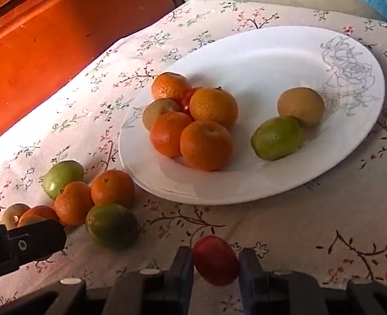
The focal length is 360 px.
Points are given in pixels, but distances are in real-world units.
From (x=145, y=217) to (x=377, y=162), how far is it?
0.148 m

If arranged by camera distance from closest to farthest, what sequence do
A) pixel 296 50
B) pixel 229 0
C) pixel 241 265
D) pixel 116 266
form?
1. pixel 241 265
2. pixel 116 266
3. pixel 296 50
4. pixel 229 0

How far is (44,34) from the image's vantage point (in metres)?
0.418

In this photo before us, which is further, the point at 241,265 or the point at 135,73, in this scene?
the point at 135,73

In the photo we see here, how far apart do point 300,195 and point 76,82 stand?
1.121ft

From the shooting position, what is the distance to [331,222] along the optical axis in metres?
0.177

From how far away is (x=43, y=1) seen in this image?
15.72 inches

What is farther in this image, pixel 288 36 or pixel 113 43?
pixel 113 43

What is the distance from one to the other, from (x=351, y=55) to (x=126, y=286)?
9.41 inches

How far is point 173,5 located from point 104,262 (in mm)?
421

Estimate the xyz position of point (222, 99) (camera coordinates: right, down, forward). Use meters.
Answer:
(0.019, -0.039, 0.238)

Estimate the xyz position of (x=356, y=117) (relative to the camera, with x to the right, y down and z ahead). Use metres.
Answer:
(0.099, -0.025, 0.203)

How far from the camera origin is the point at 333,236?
0.559 ft

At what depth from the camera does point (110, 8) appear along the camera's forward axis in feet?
1.504

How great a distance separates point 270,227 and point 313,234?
24 millimetres

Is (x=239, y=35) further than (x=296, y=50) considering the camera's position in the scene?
Yes

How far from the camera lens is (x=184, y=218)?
216mm

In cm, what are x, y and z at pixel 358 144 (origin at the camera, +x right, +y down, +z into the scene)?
(9.2, -0.7, 18.7)

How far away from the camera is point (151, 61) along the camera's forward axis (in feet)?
1.302

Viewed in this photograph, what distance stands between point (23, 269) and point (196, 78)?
0.707 ft

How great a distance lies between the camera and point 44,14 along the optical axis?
1.337 ft

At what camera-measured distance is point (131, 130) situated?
285 mm

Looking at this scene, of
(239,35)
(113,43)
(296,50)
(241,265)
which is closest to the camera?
(241,265)
